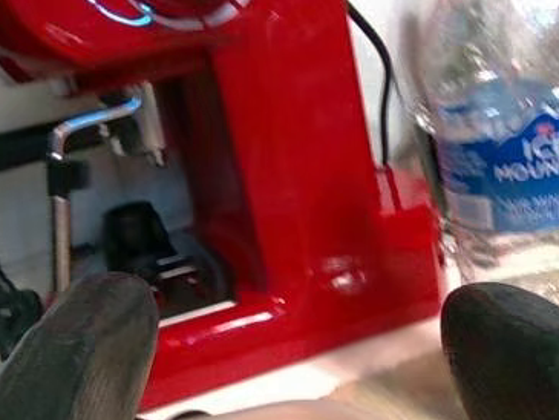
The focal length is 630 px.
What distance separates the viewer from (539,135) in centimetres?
21.0

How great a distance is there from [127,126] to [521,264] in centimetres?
24.4

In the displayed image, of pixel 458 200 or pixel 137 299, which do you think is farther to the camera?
pixel 458 200

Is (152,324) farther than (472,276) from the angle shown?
No

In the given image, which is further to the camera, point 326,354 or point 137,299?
point 326,354

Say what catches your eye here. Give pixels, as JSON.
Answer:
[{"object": "red coffee machine", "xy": [196, 106]}]

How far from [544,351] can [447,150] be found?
0.163m

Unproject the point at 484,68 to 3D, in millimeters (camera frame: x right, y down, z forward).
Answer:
(67, -46, 211)

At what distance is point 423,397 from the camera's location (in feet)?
1.021

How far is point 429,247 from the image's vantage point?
1.248 feet

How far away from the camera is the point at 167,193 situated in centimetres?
51.2

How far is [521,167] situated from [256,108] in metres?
0.160

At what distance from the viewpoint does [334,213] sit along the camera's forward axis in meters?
0.360

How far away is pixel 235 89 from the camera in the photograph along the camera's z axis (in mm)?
333

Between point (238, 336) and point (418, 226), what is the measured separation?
0.411 feet

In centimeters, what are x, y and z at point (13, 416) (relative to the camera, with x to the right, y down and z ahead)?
(-2.7, 2.1, 6.0)

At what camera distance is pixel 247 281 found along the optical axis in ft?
1.272

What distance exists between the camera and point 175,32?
0.309 metres
